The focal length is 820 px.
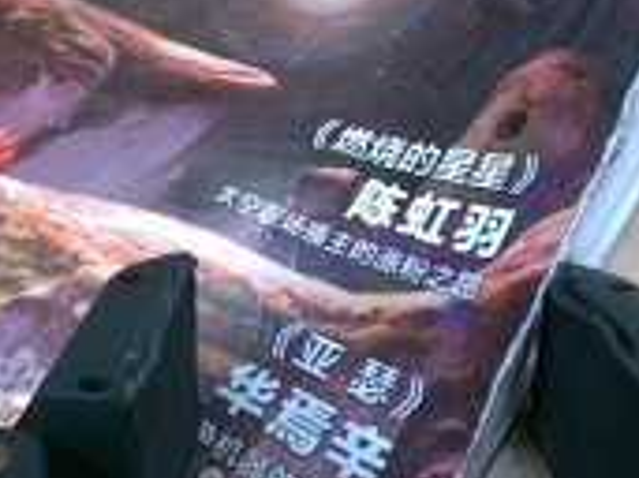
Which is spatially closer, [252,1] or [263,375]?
[263,375]

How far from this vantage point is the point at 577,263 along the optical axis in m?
0.099

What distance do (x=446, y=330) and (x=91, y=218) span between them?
0.173 feet

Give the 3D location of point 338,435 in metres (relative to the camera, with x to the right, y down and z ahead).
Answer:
(0.002, 0.022, 0.088)

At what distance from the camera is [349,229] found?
0.102 metres

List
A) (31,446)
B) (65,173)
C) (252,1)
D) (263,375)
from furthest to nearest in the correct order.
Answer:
(252,1) > (65,173) > (263,375) > (31,446)

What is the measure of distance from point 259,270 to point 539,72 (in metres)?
0.047

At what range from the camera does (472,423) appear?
8.6cm

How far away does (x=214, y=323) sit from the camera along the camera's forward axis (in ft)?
0.323

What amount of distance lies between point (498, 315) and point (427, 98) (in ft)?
0.123

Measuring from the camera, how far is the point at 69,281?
0.346 feet

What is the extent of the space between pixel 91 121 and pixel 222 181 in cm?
3.1

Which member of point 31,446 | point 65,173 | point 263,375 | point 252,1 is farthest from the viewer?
point 252,1

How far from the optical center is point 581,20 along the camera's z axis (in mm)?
117

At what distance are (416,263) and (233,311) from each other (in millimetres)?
23

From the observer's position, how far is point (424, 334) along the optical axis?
9.3cm

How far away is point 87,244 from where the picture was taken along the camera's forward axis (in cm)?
11.0

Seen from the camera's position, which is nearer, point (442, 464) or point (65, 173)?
point (442, 464)

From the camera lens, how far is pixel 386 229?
0.333ft

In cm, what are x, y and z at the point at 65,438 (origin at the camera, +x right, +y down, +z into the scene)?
(-2.2, 1.7, 6.8)

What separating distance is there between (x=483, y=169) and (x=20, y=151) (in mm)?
72

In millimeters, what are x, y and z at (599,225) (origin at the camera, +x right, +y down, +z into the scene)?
(35, -1, 102)

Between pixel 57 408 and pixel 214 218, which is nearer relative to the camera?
pixel 57 408
